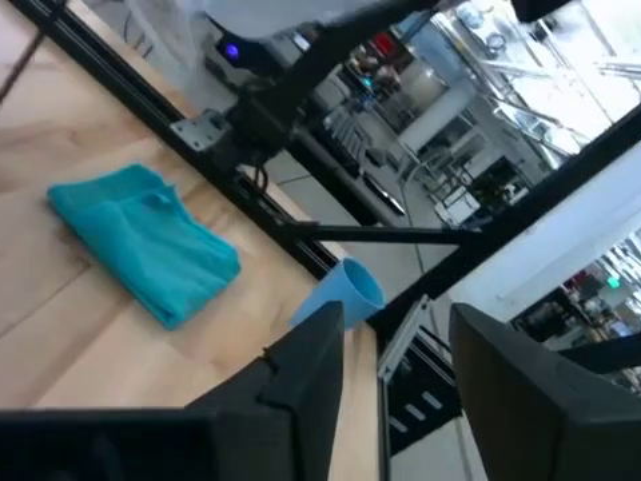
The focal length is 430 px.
Q: Left or right of the claw is the teal cloth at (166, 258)?
A: left
Q: Left of the end effector or right of it, where's the light blue cup?
A: left
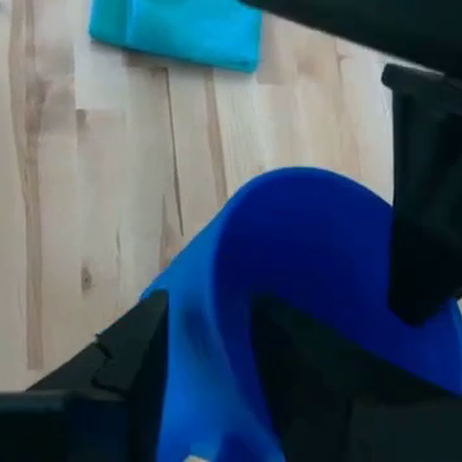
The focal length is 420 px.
Q: Left or right of the claw is the blue mug?
A: right
